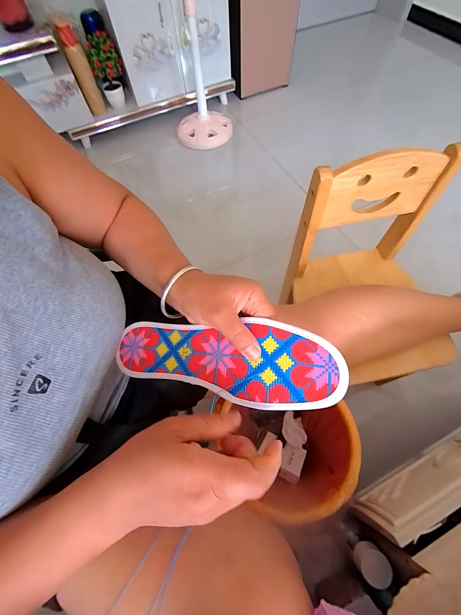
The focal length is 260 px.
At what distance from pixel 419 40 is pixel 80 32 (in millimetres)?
2016

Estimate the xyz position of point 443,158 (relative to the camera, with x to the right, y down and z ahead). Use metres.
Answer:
(0.340, -0.238, 0.415)

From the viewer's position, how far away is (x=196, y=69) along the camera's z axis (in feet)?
3.797

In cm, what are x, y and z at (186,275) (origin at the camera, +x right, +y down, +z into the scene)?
(-4.6, -3.4, 27.4)

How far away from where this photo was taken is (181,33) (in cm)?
107.5

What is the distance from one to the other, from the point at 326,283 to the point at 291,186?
86.8 centimetres

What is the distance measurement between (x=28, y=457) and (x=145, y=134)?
1571 mm

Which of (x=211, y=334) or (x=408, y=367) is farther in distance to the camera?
(x=408, y=367)

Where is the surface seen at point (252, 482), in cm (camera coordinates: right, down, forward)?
(1.5, 11.9, 17.7)

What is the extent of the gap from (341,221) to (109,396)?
0.479 m

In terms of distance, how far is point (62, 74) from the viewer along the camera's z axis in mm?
1051

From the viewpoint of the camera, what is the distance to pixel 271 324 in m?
0.253

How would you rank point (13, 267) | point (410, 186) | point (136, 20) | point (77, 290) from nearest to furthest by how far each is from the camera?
point (13, 267), point (77, 290), point (410, 186), point (136, 20)

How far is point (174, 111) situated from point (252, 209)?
611mm

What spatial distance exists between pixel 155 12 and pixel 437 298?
142.5cm

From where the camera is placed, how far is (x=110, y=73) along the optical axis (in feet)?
3.640

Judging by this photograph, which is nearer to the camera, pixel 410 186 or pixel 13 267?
pixel 13 267

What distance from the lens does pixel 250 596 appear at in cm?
22.8

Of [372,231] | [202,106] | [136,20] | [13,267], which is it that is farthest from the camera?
[202,106]

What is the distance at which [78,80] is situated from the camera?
1.086 metres

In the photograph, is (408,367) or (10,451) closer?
(10,451)

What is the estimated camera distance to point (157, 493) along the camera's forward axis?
178mm

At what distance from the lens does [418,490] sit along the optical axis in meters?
0.444
